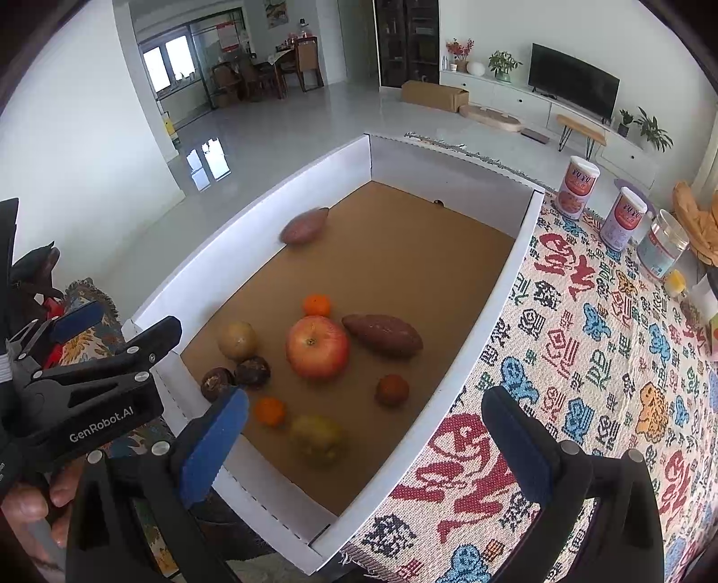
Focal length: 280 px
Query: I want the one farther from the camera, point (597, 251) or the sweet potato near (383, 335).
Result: Point (597, 251).
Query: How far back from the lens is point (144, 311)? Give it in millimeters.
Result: 239 millimeters.
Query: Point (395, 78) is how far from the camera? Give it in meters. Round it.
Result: 2.35 meters.
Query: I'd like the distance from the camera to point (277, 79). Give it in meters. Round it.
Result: 2.73 meters.
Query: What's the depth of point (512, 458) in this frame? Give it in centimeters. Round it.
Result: 7 centimeters.
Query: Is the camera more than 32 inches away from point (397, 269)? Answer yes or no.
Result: No.
